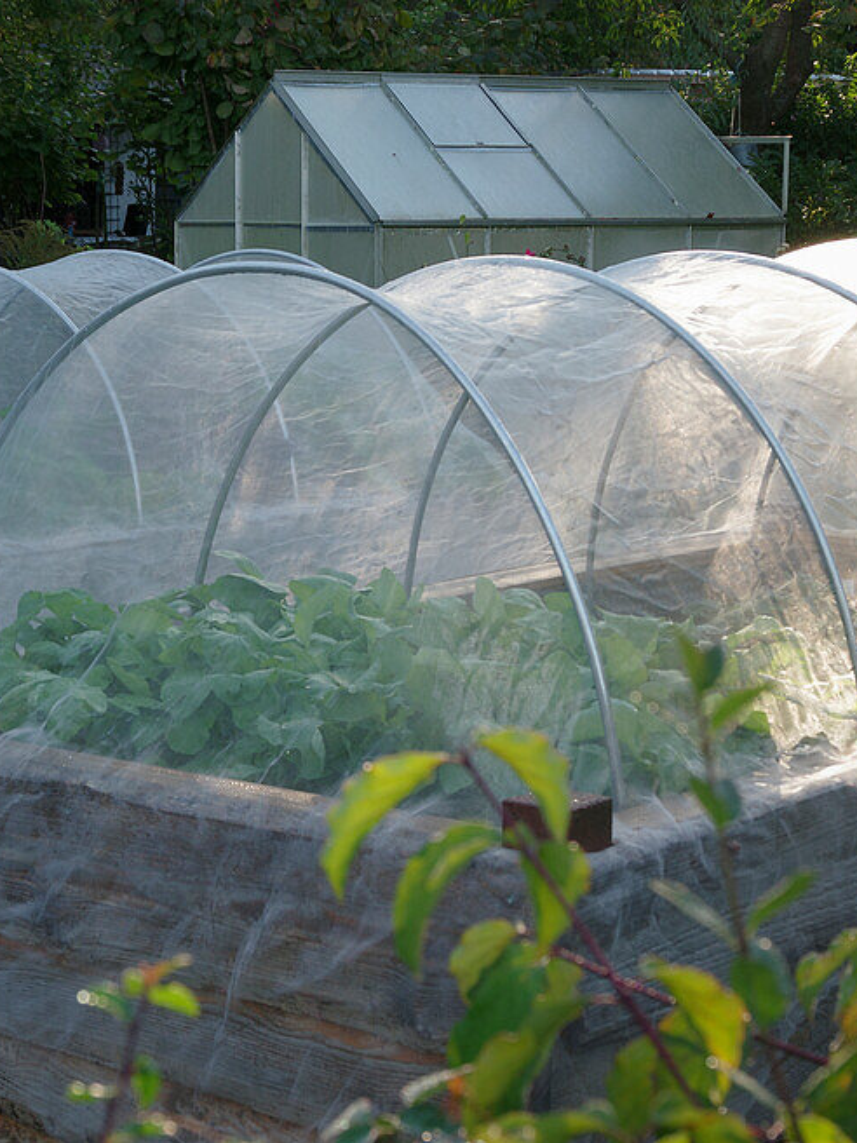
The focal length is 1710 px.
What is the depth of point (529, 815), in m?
2.66
